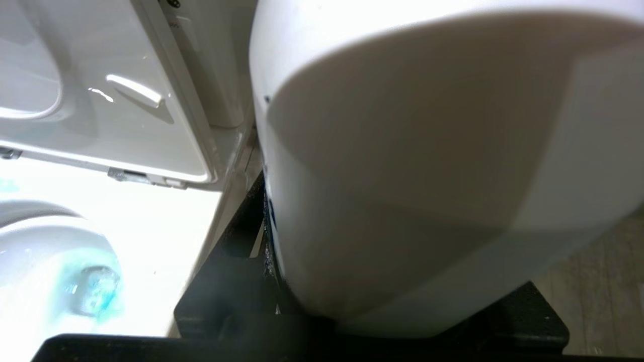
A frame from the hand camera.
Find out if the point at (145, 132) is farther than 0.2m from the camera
Yes.

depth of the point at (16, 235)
44.8cm.

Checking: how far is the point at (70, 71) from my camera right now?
26.3cm.

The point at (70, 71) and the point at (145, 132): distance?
8.1cm.

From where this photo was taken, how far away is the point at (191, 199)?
43.3cm.

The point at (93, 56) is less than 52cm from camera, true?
Yes.

